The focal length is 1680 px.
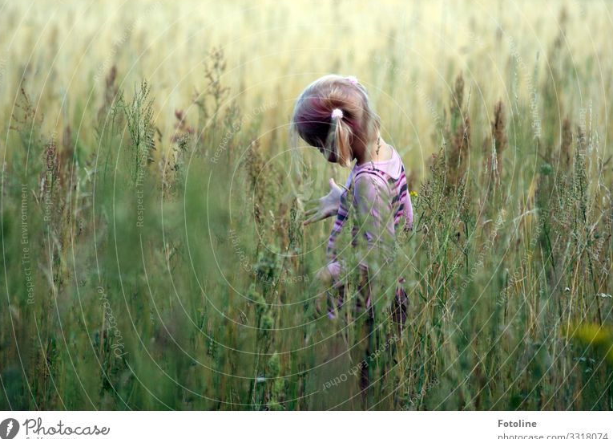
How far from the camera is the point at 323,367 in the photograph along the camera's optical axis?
4590 mm

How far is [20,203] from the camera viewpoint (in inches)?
190

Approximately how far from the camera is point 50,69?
575 cm

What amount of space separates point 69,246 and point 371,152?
98cm

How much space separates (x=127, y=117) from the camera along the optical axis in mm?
4749

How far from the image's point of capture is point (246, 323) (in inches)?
183

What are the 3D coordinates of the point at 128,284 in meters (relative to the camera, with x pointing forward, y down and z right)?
(4.75, 0.18, -0.50)

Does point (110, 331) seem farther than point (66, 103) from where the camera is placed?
No

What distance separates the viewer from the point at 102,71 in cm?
572

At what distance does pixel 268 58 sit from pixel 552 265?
1.89 metres

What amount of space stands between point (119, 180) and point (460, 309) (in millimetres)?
1053

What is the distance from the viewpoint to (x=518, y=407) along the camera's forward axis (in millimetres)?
4837

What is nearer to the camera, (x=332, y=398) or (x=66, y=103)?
(x=332, y=398)

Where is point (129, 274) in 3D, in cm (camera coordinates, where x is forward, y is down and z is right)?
(475, 16, -50)

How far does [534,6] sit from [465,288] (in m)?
2.00

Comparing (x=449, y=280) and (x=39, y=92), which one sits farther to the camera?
(x=39, y=92)

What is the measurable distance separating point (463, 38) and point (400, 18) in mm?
319

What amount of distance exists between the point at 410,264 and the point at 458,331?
11.1 inches

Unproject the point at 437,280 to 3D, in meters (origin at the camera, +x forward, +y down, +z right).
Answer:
(4.61, 0.17, 0.36)

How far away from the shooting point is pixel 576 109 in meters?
5.63

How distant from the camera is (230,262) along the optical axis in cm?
480
